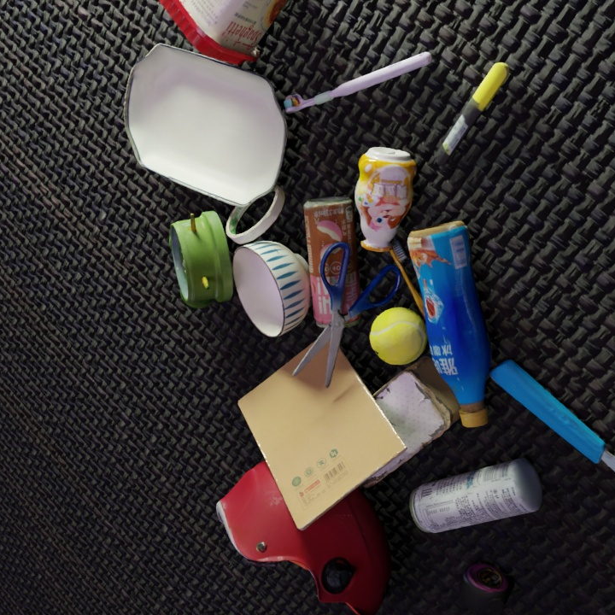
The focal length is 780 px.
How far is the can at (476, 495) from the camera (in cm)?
88.4
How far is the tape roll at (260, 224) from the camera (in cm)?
94.7
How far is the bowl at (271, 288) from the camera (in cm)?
94.8
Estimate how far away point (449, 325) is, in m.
0.80
